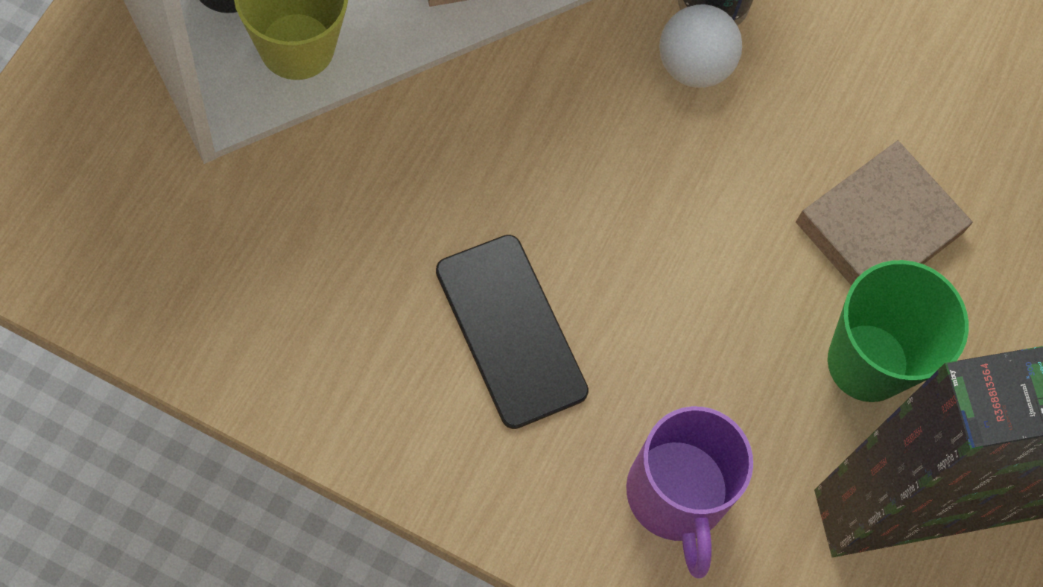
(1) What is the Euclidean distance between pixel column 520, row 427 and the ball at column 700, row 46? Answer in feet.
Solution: 1.1
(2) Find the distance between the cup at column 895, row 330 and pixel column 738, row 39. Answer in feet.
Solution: 0.9
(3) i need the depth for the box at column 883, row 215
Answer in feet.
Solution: 4.3
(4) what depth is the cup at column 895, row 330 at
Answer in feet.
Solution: 4.2
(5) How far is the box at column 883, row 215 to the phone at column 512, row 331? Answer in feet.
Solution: 1.0
